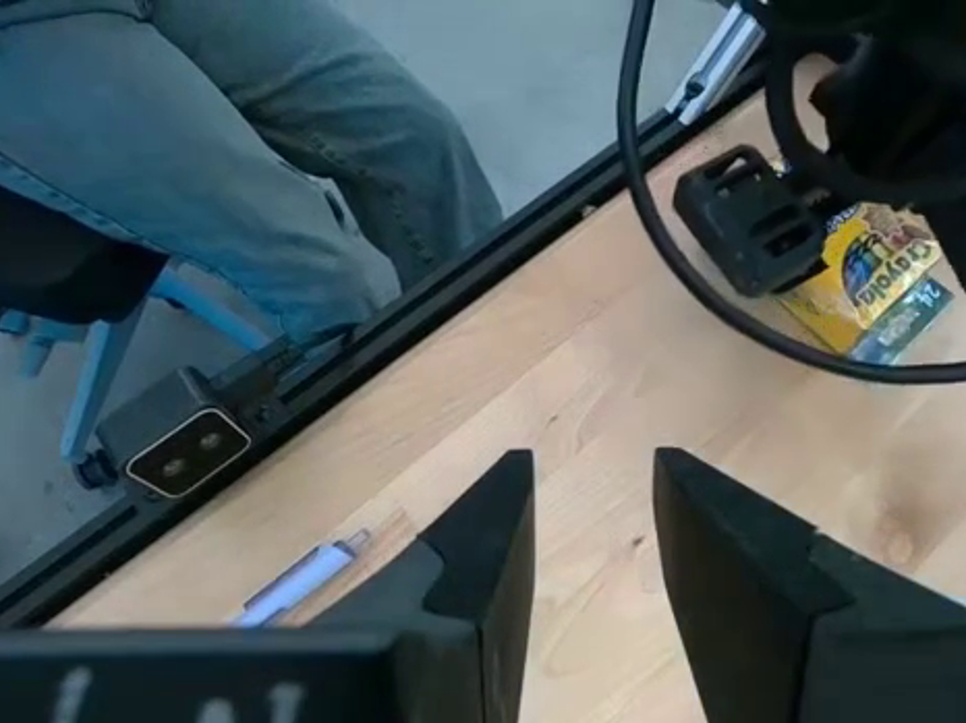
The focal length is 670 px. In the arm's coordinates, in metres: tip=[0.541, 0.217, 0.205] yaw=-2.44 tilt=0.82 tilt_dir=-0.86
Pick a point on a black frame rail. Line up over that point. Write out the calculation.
Black frame rail: pixel (280, 394)
Where the gripper would land: (573, 627)
Gap right in the image ≈ -0.145 m
Gap up in the image ≈ 0.108 m
Image right, in the arm's axes = (cos(yaw), sin(yaw)) = (cos(-2.44), sin(-2.44)) = (-0.764, -0.645)
Image up, in the arm's axes = (-sin(yaw), cos(yaw)) = (0.645, -0.764)
Move = gap right * image right + gap up * image up = -0.145 * (-0.764, -0.645) + 0.108 * (0.645, -0.764) = (0.180, 0.011) m
Target = tip + move = (0.541, 0.217) + (0.180, 0.011) = (0.721, 0.228) m
Length of the move = sqrt(0.180^2 + 0.011^2) = 0.180 m
Lined up already (within 0.02 m)? 0.180 >= 0.02, so no
